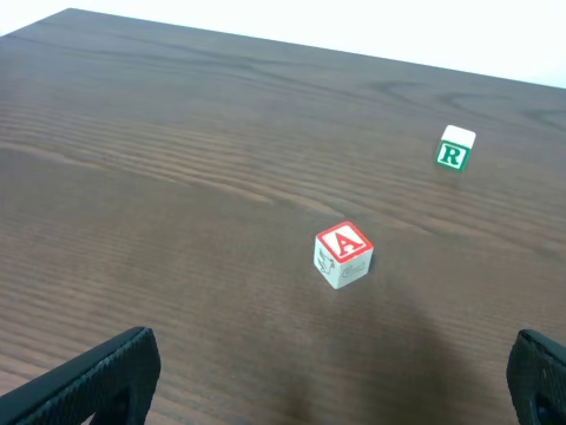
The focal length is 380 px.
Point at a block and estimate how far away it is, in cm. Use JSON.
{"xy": [344, 247], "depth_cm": 26.2}
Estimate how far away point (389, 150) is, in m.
0.403
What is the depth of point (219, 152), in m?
0.376
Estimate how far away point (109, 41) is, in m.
0.543
